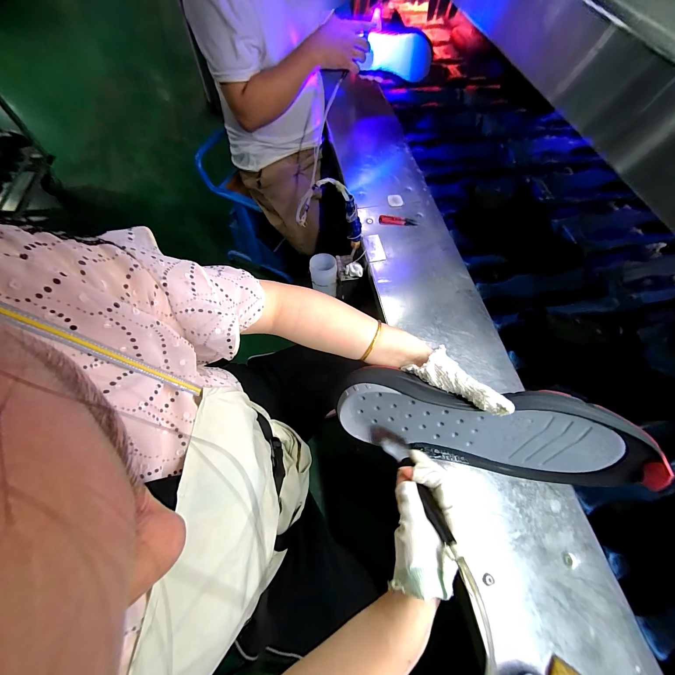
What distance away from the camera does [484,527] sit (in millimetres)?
465

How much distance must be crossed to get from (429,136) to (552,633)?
127.6 cm

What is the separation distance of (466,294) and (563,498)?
42.5 centimetres

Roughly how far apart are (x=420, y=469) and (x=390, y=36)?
3.484ft

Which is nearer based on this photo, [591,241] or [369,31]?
[369,31]

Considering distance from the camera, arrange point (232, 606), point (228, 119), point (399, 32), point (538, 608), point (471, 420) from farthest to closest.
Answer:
point (228, 119) → point (399, 32) → point (538, 608) → point (471, 420) → point (232, 606)

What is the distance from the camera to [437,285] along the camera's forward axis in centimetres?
67.8

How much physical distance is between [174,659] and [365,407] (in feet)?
0.907

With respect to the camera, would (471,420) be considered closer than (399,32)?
Yes

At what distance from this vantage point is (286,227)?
40.65 inches

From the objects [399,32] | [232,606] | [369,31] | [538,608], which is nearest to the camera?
[232,606]

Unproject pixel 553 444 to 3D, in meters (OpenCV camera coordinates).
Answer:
(0.262, 0.130, 0.343)

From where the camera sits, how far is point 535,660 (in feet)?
1.276

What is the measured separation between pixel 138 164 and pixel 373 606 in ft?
7.672

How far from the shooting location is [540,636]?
1.307 ft

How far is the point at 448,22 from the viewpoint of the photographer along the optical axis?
1.260 meters

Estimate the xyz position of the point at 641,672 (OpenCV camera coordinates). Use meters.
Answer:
(0.417, 0.460, 0.389)

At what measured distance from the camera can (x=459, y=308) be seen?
637 mm

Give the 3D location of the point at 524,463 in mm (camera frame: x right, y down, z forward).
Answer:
(244, 165, 370)

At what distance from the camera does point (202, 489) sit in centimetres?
23.4

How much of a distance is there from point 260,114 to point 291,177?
8.15 inches

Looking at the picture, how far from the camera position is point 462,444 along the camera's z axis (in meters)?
0.378

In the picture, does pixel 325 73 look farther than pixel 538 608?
Yes
